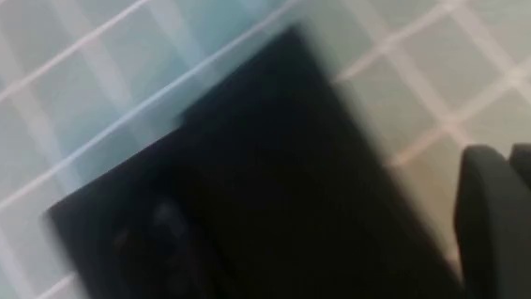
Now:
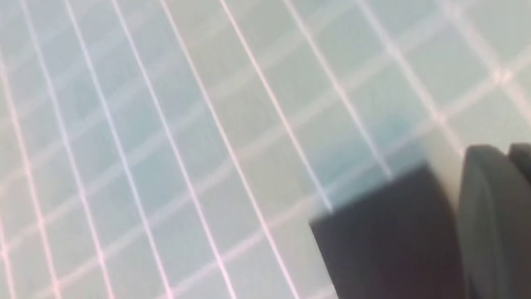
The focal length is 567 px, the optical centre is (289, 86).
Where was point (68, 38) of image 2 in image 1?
out of view
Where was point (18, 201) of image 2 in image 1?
out of view
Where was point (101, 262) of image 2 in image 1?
out of view
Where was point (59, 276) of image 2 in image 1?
out of view
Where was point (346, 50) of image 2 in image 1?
out of view
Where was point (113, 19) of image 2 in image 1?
out of view
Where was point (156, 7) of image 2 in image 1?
out of view
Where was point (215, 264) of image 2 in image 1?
out of view
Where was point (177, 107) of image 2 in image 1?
out of view
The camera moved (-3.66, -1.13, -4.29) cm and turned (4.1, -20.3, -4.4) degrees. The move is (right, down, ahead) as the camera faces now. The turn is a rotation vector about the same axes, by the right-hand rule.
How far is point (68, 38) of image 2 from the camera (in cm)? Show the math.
In image 1: out of view, so can't triangulate
Depth by eye ≈ 51.7 cm
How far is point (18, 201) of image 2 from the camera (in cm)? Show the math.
In image 1: out of view, so can't triangulate
Depth by eye ≈ 47.4 cm
